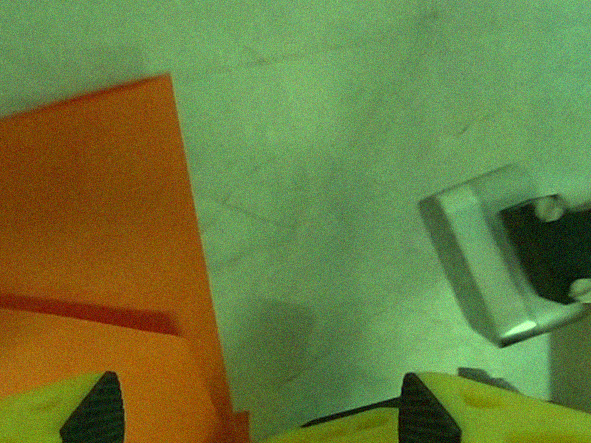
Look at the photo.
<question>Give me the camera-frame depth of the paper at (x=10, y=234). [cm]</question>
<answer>Around 10.6 centimetres.</answer>
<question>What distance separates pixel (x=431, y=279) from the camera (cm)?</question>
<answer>Around 24.4 centimetres.</answer>
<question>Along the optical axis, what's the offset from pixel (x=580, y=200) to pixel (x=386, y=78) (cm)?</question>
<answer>Around 6.7 centimetres.</answer>
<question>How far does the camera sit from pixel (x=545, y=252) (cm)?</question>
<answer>Around 12.8 centimetres.</answer>
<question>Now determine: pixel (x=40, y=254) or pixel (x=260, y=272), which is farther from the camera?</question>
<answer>Pixel (x=260, y=272).</answer>
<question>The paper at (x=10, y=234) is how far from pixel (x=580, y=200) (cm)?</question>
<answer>Around 12.2 centimetres.</answer>
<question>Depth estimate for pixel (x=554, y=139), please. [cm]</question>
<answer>Around 33.3 centimetres.</answer>
